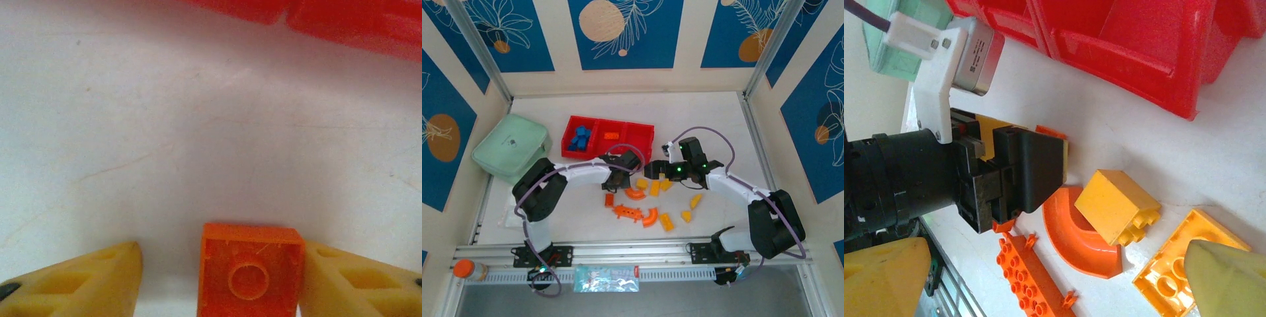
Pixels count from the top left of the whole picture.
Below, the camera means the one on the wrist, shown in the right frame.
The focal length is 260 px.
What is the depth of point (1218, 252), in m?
0.079
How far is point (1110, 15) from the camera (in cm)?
20.4
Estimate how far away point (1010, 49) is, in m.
0.307
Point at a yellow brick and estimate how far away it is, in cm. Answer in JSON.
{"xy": [1115, 205], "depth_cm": 15.8}
